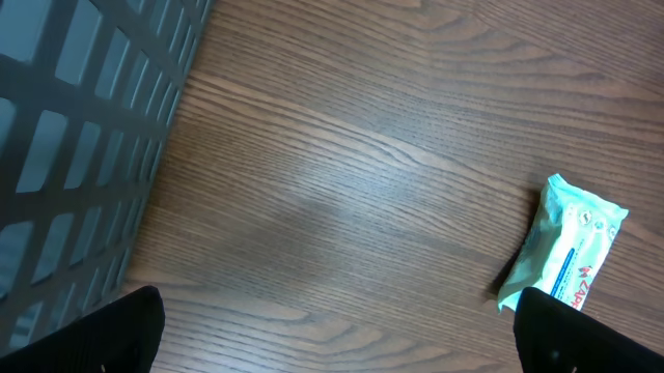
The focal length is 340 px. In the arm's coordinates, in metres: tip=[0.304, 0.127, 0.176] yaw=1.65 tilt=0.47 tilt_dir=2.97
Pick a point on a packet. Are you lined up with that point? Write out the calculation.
Packet: pixel (577, 222)
Going straight down, the gripper lands at: (305, 226)
Error right in the image ≈ 0.220 m
Error up in the image ≈ 0.007 m
Image right, in the arm's axes = (cos(yaw), sin(yaw)) = (cos(1.65), sin(1.65)) = (-0.079, 0.997)
Image up, in the arm's axes = (-sin(yaw), cos(yaw)) = (-0.997, -0.079)
Move = error right · image right + error up · image up = 0.220 · (-0.079, 0.997) + 0.007 · (-0.997, -0.079) = (-0.024, 0.219) m
Target = tip + move = (0.304, 0.127) + (-0.024, 0.219) = (0.280, 0.346) m
Distance to move = √((-0.024)² + 0.219²) = 0.220 m
Lined up (within 0.02 m)? 0.220 ≥ 0.02, so no
